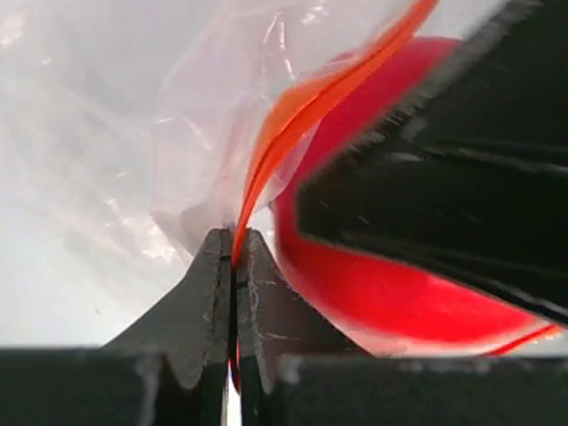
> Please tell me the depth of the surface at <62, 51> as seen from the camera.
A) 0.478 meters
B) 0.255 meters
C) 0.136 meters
B
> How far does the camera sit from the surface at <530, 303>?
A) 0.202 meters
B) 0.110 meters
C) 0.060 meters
B
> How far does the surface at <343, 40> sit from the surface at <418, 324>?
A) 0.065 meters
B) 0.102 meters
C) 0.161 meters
C
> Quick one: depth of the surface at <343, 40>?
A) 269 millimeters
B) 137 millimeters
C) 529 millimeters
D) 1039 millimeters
A
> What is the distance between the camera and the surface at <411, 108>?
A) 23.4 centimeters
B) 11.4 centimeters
B
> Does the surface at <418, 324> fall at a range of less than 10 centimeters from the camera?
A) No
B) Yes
A
